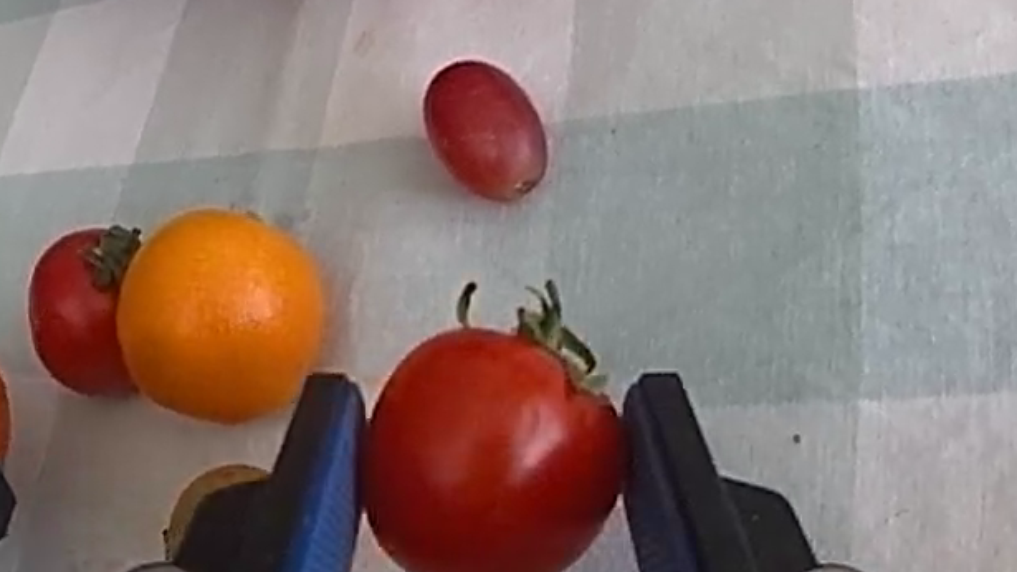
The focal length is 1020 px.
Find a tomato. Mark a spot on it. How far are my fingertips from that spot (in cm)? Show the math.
Where the fingertips would meet: at (494, 429), depth ≈ 12.9 cm
Tomato: at (495, 465), depth ≈ 11.0 cm
Forward = object depth − fingertip depth = 11.0 − 12.9 = -1.9 cm
Right of the fingertips ≈ 0.0 cm
Down from the fingertips ≈ -0.1 cm
Straight-line distance = √(forward² + right² + down²) = √((-1.9)² + 0.0² + (-0.1)²) = 1.9 cm
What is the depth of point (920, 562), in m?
0.12
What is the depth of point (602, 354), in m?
0.16
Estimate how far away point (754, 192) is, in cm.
16.3
